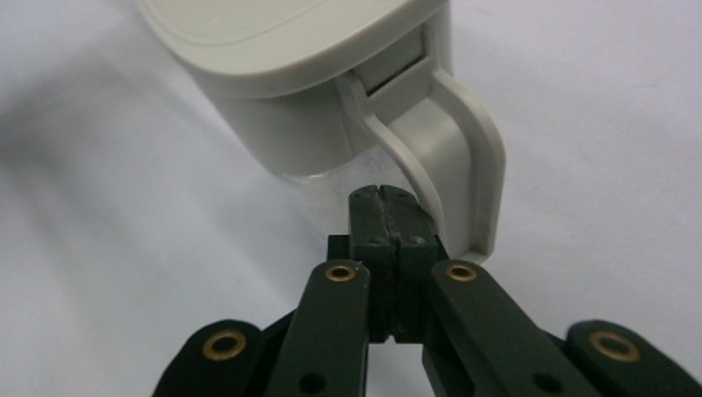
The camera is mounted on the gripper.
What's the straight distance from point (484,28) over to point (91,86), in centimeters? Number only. 28.9
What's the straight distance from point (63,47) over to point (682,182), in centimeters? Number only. 44.4
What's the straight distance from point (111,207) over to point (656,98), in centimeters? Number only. 29.1
